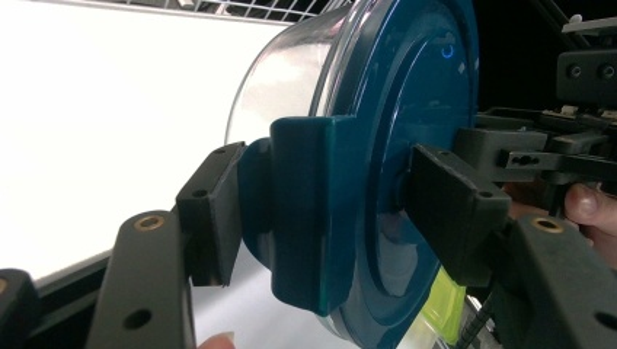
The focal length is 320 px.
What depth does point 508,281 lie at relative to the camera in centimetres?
6.9

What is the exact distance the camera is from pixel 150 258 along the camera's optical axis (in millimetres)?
61

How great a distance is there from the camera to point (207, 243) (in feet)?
0.25

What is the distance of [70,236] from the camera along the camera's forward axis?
285 mm

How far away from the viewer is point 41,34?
0.572ft

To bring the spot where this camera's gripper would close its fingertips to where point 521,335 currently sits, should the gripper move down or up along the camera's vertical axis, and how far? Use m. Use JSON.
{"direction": "down", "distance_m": 0.030}

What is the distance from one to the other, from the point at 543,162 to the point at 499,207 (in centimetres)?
9.8

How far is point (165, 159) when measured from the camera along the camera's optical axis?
0.37 metres

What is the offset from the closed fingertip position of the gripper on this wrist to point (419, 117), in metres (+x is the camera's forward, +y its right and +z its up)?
(0.009, 0.033, 0.024)

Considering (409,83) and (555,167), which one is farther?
(555,167)

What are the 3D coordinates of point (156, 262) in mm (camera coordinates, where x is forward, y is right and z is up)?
(60, -29, -17)

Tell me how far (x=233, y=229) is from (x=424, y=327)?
0.51m

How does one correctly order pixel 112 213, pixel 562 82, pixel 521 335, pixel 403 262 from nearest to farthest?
1. pixel 521 335
2. pixel 403 262
3. pixel 562 82
4. pixel 112 213

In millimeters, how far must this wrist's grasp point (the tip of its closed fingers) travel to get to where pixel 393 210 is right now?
23

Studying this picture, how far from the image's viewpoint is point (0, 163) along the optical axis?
0.25 metres

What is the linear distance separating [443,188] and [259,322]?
333 mm

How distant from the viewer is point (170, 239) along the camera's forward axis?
66 millimetres

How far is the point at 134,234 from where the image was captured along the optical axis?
68mm

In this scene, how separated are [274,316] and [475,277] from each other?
0.34m

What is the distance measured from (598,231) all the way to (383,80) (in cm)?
18.6

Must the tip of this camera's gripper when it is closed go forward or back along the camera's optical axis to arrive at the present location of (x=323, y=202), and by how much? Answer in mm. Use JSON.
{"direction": "back", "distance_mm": 29}

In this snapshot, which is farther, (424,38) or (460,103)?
(460,103)

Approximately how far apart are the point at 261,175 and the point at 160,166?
12.26 inches

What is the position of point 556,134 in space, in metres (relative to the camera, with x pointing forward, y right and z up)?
(0.186, 0.147, 0.024)

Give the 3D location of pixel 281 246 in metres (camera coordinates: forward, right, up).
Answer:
(0.093, -0.008, -0.021)

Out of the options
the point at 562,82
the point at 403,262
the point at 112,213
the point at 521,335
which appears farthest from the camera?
the point at 112,213

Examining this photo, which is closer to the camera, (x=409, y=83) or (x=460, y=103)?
(x=409, y=83)
